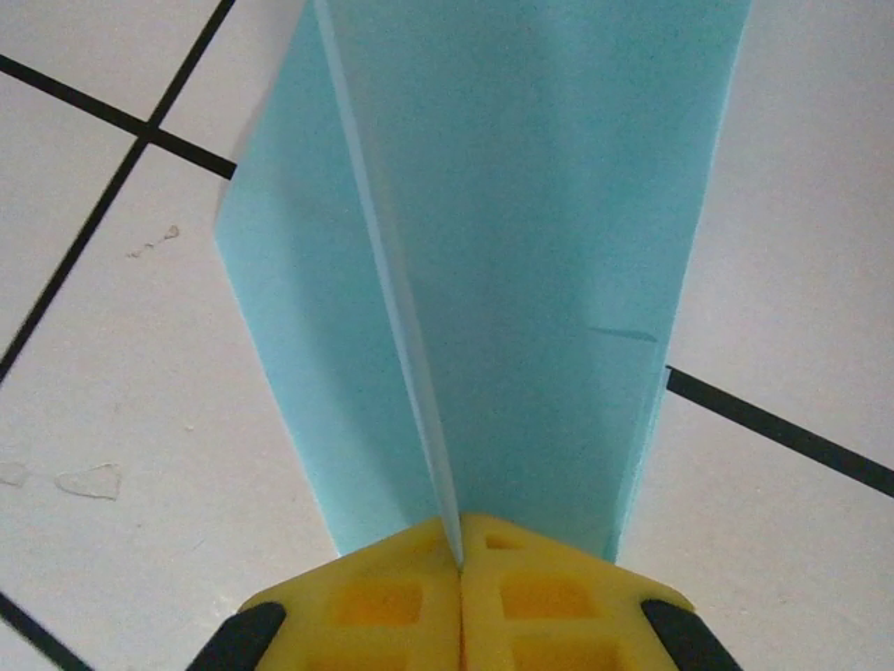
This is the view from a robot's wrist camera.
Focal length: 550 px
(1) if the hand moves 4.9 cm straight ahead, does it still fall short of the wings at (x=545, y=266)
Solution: Nope.
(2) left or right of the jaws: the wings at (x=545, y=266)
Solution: Right.
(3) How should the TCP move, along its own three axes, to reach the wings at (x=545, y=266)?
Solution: Right: 1.6 cm, up: 4.0 cm, forward: 2.8 cm.
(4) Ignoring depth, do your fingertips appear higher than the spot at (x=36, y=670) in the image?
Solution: Yep.
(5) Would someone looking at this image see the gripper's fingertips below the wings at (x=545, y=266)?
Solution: Yep.
